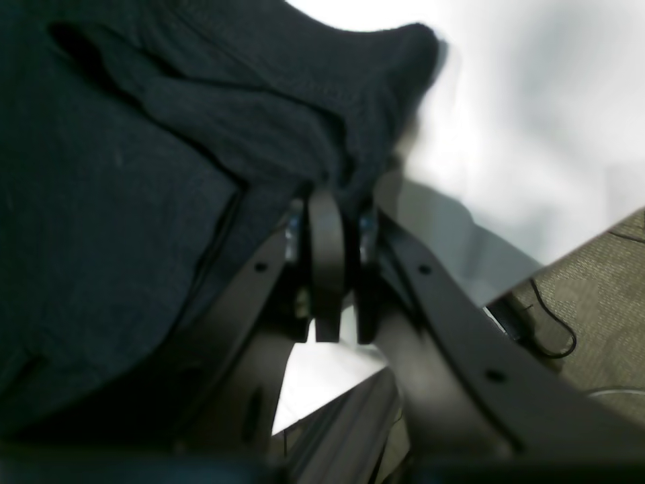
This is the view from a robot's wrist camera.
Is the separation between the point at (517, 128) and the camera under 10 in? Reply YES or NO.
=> YES.
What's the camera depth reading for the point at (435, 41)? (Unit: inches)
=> 5.1 in.
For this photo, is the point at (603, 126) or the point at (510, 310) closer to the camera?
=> It's the point at (603, 126).
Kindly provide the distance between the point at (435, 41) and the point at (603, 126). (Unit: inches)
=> Estimated: 2.5 in.
